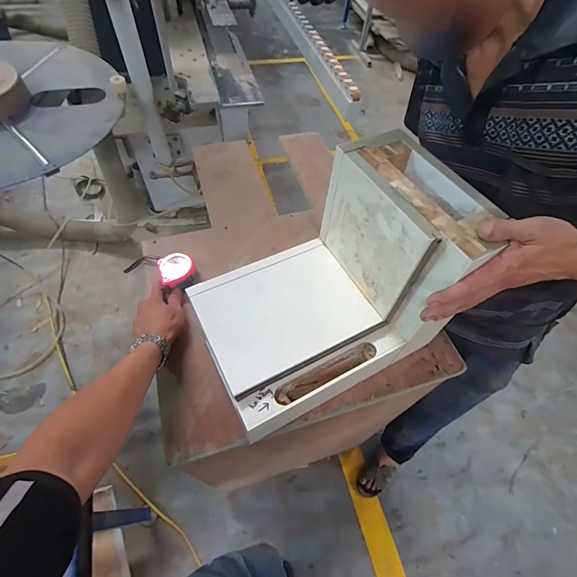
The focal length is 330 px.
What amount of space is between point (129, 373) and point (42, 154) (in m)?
0.733

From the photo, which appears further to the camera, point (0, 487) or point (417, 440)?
point (417, 440)

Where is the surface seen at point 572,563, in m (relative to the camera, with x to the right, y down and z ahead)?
(1.041, 1.009, 1.221)

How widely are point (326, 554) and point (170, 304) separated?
1.128 meters

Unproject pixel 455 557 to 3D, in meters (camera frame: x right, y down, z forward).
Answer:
(0.599, 0.967, 1.198)

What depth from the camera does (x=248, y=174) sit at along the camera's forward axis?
92.4 cm

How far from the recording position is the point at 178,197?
6.234 feet

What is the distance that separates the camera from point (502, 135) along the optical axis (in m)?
0.427

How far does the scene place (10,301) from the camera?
1697 millimetres

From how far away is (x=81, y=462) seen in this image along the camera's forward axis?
343 mm

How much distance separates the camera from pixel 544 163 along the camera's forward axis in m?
0.391

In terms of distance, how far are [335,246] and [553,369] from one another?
160.6 centimetres

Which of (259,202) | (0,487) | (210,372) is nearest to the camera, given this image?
(0,487)

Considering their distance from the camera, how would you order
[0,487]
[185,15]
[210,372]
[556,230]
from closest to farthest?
[0,487] < [556,230] < [210,372] < [185,15]

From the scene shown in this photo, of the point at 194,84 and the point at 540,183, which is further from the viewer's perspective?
the point at 194,84

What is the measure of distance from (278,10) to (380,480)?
7.009 feet

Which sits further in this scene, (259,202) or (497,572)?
(497,572)

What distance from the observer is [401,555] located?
119.6 centimetres

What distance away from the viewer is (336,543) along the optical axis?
1210 mm

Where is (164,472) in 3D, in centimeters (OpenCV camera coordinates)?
(-47.7, 70.4, 127.7)

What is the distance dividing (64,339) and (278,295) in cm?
147.7

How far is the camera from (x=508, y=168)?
1.412 ft

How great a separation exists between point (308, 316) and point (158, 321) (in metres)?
0.274
